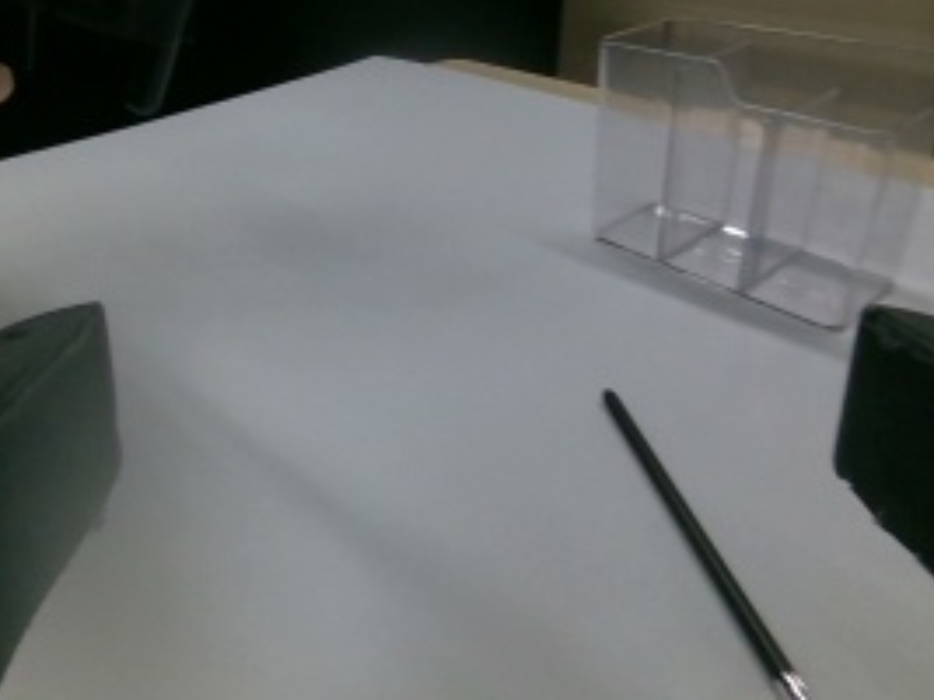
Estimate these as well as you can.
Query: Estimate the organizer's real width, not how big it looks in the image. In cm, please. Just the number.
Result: 13.0
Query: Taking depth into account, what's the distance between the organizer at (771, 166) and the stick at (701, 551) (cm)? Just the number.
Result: 15.7
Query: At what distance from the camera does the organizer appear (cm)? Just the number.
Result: 29.7
